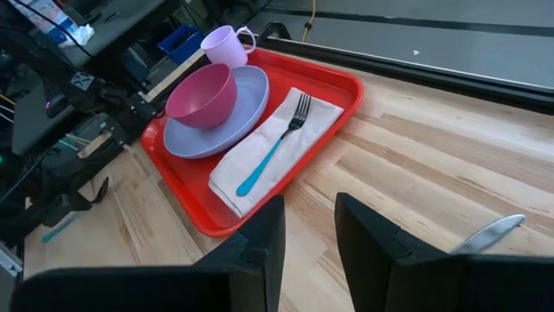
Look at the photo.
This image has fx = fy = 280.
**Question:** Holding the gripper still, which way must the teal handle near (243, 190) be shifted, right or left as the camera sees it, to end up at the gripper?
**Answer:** Right.

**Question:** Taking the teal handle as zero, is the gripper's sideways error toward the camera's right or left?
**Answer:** Right.

